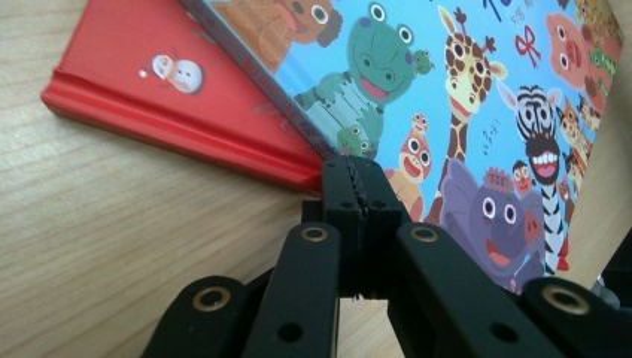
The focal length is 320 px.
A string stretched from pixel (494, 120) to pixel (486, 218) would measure five centimetres.
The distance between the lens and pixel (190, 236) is ten centimetres.
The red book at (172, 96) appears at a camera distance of nine centimetres.
